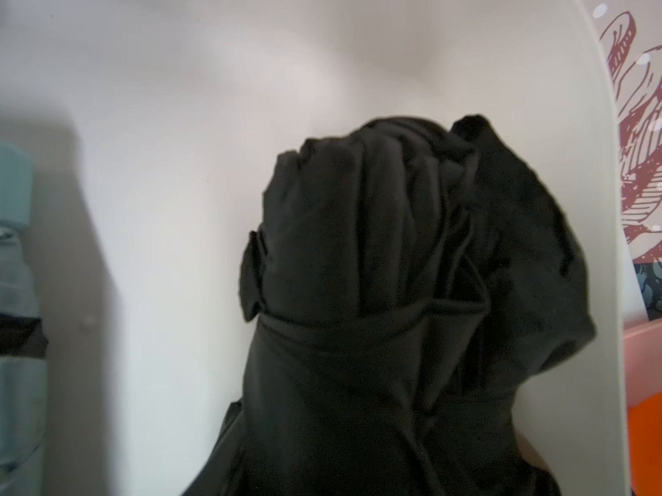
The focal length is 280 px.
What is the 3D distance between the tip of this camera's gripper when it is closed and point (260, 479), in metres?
0.034

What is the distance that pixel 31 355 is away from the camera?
7.8cm

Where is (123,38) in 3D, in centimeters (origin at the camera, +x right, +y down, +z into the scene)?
(-8.3, -7.8, 10.9)

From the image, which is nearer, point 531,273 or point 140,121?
point 531,273

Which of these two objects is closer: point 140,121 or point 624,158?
point 140,121

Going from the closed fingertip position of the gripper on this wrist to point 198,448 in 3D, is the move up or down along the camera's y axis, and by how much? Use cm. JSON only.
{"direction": "down", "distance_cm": 2.6}

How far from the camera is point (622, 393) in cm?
10.2

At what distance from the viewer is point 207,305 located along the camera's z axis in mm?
116

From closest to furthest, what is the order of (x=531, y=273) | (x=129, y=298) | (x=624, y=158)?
(x=531, y=273)
(x=129, y=298)
(x=624, y=158)

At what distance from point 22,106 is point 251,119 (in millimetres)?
79

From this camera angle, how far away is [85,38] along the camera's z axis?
104 millimetres

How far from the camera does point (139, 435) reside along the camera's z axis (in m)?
0.105

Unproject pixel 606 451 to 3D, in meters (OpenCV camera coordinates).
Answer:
(0.102, 0.070, 0.105)

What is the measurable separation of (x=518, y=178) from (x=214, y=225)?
0.372 feet

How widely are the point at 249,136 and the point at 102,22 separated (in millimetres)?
65

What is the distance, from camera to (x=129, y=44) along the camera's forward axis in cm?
10.9

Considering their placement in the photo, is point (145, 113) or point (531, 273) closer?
point (531, 273)

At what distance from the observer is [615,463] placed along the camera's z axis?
10.3cm

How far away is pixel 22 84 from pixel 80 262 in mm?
61

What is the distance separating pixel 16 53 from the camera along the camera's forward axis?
9.6 centimetres

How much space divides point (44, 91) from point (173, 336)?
0.312 ft

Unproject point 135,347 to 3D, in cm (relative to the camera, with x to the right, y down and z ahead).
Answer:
(-7.5, 3.5, 10.6)

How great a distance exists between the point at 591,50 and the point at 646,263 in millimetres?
302

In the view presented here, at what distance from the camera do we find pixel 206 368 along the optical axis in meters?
0.115

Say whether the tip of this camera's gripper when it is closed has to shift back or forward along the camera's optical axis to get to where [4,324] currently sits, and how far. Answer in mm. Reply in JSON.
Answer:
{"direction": "back", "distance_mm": 22}

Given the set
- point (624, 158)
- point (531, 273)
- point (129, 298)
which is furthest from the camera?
point (624, 158)

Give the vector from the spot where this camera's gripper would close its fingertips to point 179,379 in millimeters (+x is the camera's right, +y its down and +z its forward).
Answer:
(-60, 0, 15)
